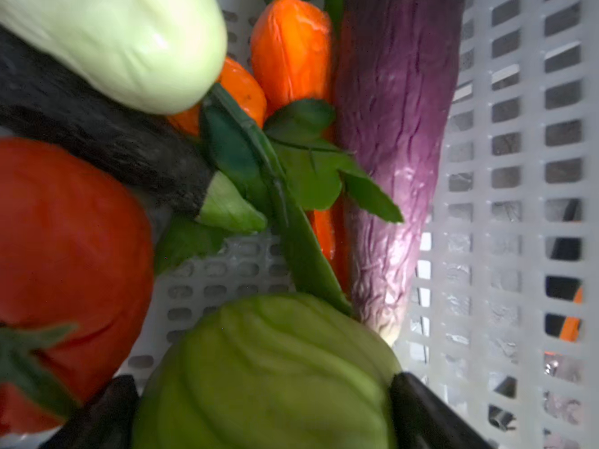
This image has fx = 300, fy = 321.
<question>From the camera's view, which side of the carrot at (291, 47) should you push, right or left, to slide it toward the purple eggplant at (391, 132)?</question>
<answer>left</answer>
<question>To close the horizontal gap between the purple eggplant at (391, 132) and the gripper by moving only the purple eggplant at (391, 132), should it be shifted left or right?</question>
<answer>left</answer>
